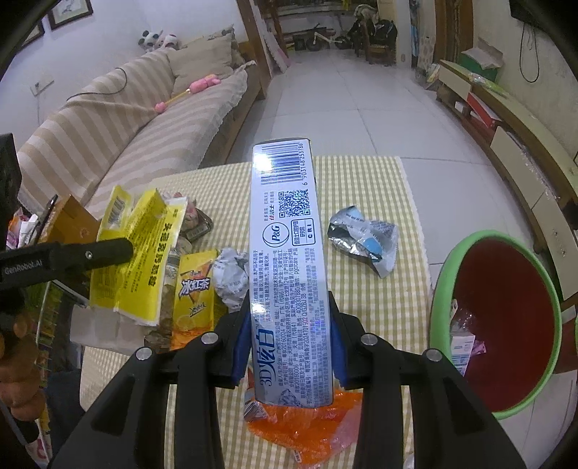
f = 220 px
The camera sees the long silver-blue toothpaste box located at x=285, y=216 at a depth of 11.3 centimetres.
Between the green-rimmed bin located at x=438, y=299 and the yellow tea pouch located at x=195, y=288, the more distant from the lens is the yellow tea pouch.
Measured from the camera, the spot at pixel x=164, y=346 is 20.5 centimetres away.
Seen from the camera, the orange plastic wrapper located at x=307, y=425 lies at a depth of 14.0 centimetres.
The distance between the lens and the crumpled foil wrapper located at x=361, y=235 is 23.0 centimetres.
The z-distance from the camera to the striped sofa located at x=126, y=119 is 81.5 centimetres.
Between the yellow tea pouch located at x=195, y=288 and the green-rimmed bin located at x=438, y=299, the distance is 26.2 centimetres.
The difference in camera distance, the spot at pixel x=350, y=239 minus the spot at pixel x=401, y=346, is 5.1 centimetres.
